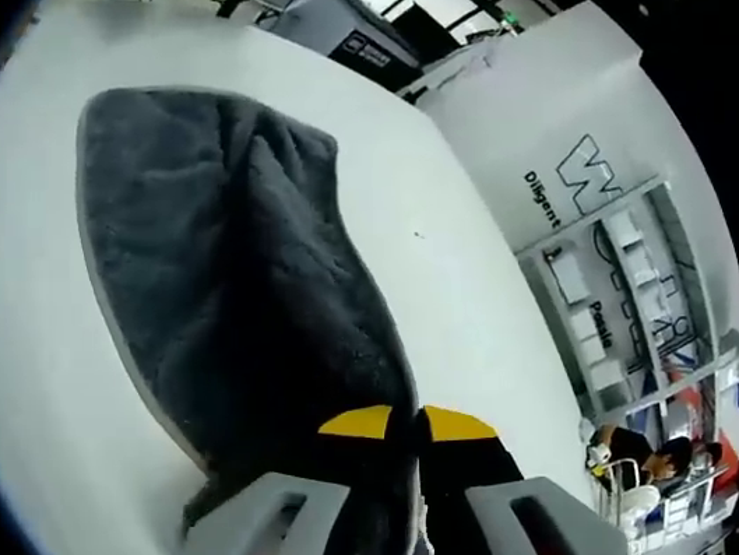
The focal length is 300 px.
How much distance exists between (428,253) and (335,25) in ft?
6.934

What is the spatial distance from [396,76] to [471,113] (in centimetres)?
75.7

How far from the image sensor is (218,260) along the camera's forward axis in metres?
0.183

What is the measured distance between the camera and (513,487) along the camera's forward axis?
0.170ft

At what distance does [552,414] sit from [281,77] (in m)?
0.879

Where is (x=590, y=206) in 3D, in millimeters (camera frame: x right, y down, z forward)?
(1867, -612, 1961)

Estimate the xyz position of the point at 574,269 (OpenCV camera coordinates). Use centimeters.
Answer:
(157.8, -5.9, 189.2)

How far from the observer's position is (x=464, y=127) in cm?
234.4

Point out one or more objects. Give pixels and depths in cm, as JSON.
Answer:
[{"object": "towel", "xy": [231, 287], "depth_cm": 18.1}]

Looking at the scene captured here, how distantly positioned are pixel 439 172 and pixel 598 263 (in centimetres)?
223.2

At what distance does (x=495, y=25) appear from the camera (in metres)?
2.313

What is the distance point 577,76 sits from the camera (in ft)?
5.261

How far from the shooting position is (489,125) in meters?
2.221

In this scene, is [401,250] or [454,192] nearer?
[401,250]

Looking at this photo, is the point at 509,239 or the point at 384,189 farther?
the point at 509,239

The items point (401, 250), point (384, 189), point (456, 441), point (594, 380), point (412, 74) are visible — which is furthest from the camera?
point (412, 74)

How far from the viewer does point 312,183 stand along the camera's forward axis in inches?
10.97

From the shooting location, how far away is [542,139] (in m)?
2.061
